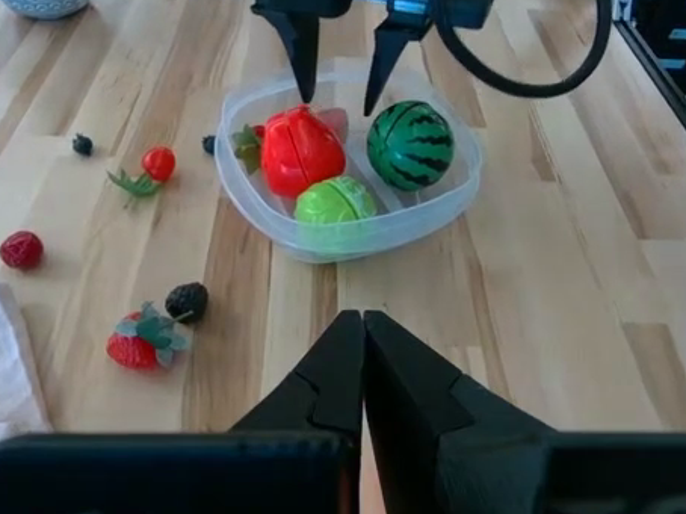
In image coordinates where y increases downward, which object has the smaller y value: the blackberry at 186,300 or the striped melon at 410,135?
=> The striped melon.
Moving the blackberry at 186,300 only sideways to close the gap with the striped melon at 410,135, does it go right or left?
=> Right.
Looking at this photo's reflection in a mirror, which side of the picture is the blackberry at 186,300 on, left or right?
=> Right.
To describe the striped melon at 410,135 compared to the blackberry at 186,300 in real life, which word is accurate, smaller or bigger?
=> Bigger.
